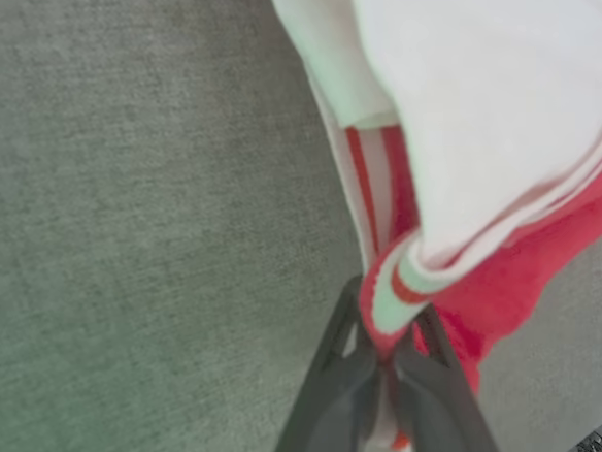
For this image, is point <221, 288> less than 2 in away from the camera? Nope.
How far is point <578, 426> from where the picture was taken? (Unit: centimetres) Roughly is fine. 20 cm.
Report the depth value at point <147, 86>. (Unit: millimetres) 124 mm.
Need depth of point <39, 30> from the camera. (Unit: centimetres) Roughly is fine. 12 cm.
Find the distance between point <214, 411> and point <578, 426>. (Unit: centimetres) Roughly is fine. 16 cm.
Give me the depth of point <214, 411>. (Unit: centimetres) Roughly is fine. 14 cm.
